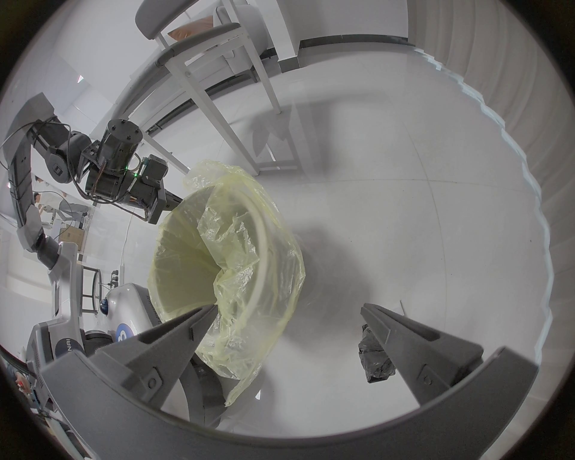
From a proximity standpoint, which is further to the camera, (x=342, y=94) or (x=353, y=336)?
(x=342, y=94)

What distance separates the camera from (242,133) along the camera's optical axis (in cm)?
65.1

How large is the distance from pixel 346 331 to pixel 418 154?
1.838 feet

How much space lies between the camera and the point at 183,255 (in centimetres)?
24.2

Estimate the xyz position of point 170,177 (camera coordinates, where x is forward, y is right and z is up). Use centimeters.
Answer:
(75.3, -67.8, 31.4)

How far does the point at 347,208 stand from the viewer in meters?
0.40

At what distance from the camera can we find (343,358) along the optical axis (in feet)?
0.94

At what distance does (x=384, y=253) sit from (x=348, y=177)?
9.19 inches

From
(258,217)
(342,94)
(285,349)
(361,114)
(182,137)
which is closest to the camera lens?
(258,217)

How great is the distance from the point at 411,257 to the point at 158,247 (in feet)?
1.73

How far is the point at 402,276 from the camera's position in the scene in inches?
11.98

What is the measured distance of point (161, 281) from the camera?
8.05 inches

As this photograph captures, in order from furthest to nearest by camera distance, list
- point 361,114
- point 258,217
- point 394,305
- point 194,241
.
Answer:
point 361,114
point 394,305
point 194,241
point 258,217

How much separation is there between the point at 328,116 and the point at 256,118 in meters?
0.36

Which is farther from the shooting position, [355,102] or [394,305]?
[355,102]

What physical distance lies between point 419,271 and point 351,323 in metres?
0.20

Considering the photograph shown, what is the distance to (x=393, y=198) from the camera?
36.5 cm

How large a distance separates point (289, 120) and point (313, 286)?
65.3 centimetres

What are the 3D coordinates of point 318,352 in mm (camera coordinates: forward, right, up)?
(309, 76, -292)

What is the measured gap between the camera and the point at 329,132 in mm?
499

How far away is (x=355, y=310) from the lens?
0.32m

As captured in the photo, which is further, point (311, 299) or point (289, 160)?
point (289, 160)

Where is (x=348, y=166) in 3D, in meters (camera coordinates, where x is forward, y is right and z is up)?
(0.434, 0.188, 0.197)
